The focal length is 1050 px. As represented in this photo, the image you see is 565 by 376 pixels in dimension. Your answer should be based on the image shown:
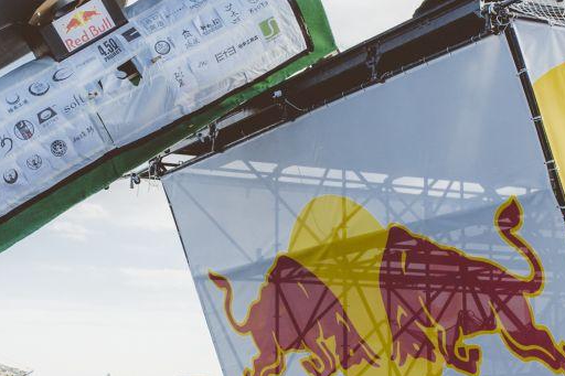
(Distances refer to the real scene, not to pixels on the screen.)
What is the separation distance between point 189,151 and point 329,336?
383cm

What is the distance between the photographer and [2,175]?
10810 mm

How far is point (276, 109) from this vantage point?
1527cm

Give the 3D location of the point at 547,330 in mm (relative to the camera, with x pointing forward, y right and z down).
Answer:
(11914, 2908, 1567)

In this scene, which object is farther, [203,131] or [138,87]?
[203,131]

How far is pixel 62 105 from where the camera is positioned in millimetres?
11209

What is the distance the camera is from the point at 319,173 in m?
14.8

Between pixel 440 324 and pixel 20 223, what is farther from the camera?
pixel 440 324

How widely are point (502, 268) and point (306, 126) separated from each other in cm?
374

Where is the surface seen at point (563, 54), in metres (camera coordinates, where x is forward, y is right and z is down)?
(12.04, 3.11, -1.49)

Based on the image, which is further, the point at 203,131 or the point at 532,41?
the point at 203,131

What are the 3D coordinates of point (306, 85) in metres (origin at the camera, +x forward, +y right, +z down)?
(14.42, 0.31, -1.40)

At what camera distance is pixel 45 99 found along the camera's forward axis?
1116cm

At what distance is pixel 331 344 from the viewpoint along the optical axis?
15114mm

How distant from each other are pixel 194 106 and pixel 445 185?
3337 mm

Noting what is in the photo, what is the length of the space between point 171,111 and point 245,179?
436 cm

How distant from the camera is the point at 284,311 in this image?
15949mm

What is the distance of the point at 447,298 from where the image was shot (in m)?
13.2

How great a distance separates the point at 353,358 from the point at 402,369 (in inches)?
38.7

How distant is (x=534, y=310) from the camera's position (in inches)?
476

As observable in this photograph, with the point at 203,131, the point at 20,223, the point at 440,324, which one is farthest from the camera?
the point at 203,131

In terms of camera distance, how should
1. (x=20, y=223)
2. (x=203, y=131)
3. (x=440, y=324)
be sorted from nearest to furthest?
(x=20, y=223) < (x=440, y=324) < (x=203, y=131)

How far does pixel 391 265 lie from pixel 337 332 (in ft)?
5.09
